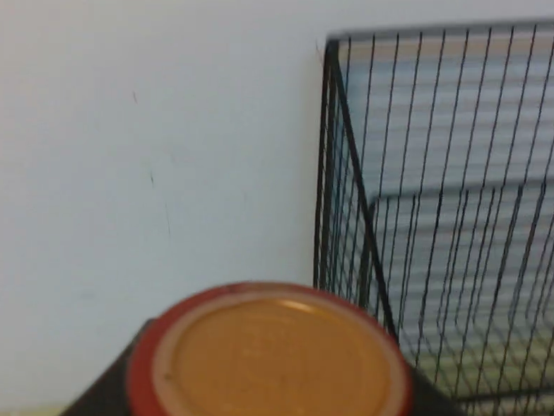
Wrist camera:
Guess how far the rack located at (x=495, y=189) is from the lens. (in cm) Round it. 43
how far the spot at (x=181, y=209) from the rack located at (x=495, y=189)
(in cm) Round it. 21
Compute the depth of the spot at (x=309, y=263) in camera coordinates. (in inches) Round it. 17
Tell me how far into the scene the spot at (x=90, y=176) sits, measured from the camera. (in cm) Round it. 35
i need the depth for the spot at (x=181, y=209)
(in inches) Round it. 15
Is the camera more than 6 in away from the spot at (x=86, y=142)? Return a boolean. True
